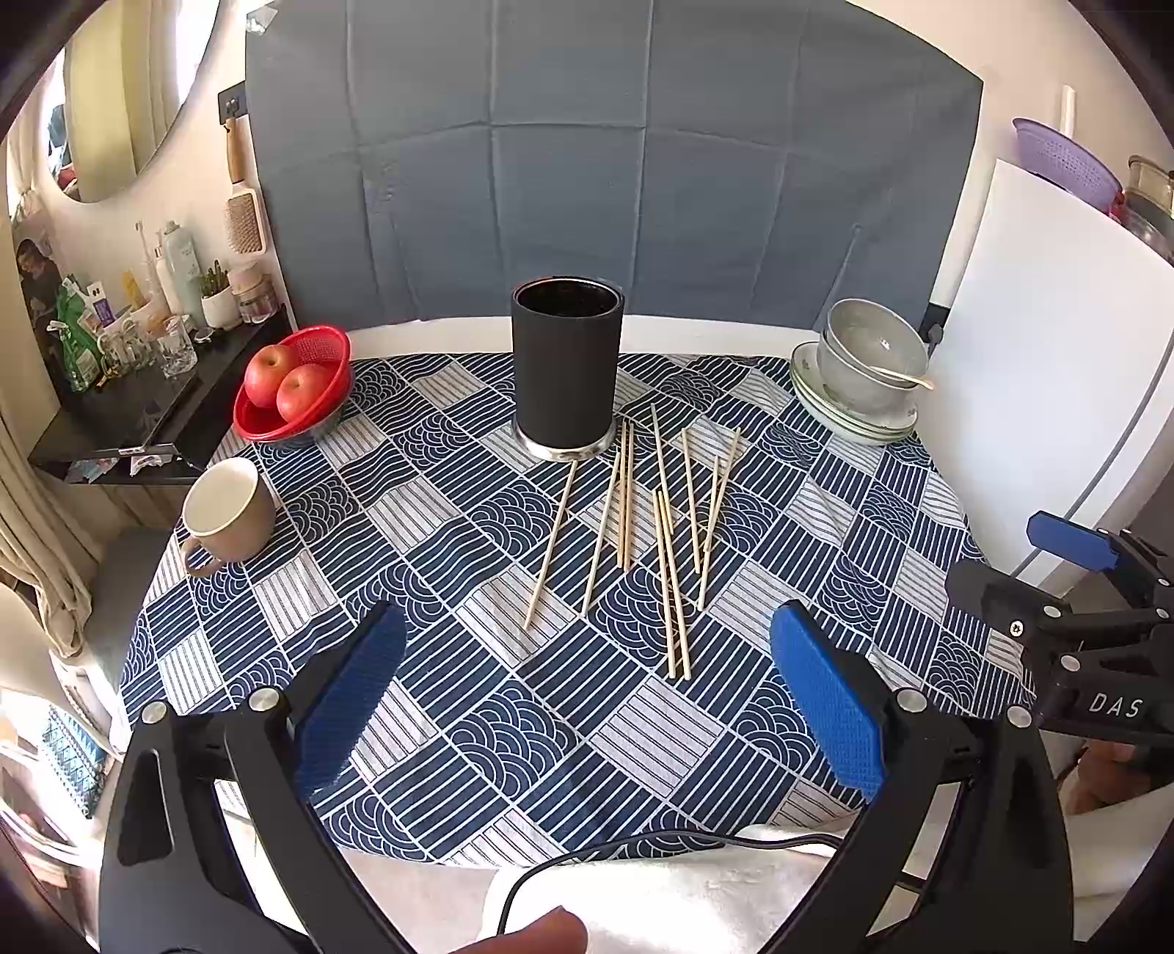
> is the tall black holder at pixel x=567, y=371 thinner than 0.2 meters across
yep
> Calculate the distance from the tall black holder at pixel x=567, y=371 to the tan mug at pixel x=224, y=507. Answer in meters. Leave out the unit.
0.380
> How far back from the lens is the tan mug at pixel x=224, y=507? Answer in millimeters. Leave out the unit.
355
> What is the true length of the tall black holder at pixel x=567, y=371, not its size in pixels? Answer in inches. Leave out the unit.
7.7
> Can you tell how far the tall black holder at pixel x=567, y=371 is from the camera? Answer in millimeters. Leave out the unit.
411
